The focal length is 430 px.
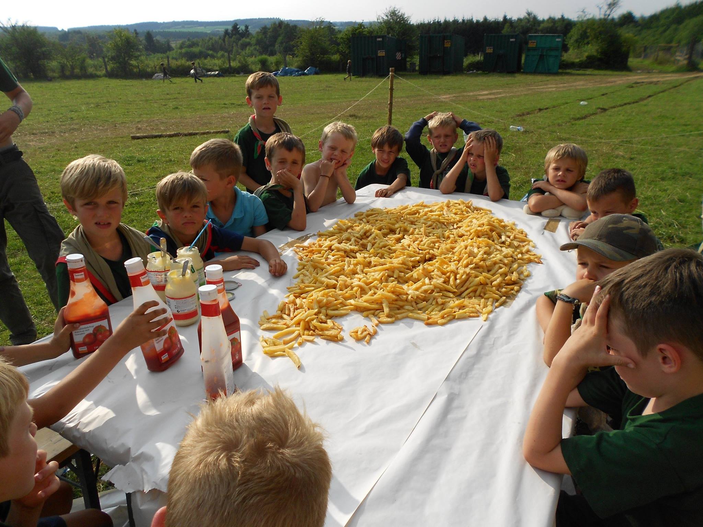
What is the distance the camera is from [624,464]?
1.34m

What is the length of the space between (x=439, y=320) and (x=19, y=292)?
3.69m

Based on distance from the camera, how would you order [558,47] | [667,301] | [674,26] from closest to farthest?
1. [667,301]
2. [674,26]
3. [558,47]

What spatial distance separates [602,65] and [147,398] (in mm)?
52392

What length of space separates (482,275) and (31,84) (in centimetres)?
4366

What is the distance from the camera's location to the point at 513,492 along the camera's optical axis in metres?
1.44

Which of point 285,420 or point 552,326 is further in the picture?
point 552,326

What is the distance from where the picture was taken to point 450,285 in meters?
2.69

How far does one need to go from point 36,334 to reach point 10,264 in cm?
276

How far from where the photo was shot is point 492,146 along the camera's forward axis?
14.8 feet

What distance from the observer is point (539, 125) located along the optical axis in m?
15.2

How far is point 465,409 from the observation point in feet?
5.93

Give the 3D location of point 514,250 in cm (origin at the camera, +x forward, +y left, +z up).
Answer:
(326, -123, 10)

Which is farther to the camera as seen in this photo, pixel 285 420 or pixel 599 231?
pixel 599 231

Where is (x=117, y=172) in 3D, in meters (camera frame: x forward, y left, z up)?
(2.56, 1.39, 0.54)

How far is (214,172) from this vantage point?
3.34m

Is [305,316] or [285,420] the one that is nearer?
[285,420]

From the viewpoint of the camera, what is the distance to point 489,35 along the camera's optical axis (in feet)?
142

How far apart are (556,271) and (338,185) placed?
2.30 meters

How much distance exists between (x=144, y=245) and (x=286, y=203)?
1421 mm

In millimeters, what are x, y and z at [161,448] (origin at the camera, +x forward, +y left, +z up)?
(1582, 696, -681)

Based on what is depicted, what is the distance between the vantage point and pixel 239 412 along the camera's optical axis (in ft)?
3.30

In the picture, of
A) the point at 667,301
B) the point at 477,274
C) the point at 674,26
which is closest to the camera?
the point at 667,301
